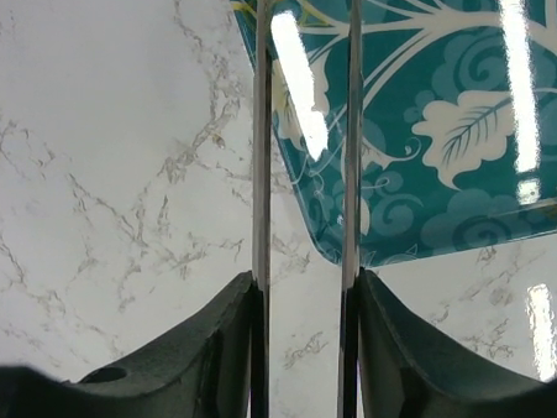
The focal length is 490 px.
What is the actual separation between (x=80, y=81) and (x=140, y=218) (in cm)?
7.7

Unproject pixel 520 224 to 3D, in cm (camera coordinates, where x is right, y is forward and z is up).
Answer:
(12.0, 23.1, -0.8)

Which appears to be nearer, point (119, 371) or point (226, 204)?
point (119, 371)

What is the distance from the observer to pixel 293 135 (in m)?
0.230

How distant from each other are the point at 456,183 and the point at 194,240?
0.145 m

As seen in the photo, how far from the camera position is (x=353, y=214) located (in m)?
0.244

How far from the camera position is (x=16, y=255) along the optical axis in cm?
30.1

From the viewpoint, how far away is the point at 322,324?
292 mm

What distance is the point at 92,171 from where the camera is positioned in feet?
0.872

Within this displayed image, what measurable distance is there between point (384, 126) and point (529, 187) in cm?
7.8

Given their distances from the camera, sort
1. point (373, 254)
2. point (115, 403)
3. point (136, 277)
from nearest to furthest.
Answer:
point (115, 403) → point (373, 254) → point (136, 277)

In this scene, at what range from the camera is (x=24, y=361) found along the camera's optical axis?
1.132 ft

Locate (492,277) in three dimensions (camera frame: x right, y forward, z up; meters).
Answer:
(0.118, 0.260, -0.038)

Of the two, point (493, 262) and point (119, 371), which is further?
point (493, 262)

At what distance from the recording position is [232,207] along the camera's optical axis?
10.36 inches

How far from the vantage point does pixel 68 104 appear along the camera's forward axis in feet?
0.820

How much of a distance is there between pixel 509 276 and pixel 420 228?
0.060m

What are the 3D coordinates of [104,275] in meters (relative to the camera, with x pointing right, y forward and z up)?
(-0.105, 0.298, -0.040)

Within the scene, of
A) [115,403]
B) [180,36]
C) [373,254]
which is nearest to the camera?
[115,403]

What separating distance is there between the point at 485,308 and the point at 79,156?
240 mm

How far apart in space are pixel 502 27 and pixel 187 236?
189 millimetres

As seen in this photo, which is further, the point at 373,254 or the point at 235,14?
the point at 373,254

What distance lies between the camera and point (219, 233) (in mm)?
272
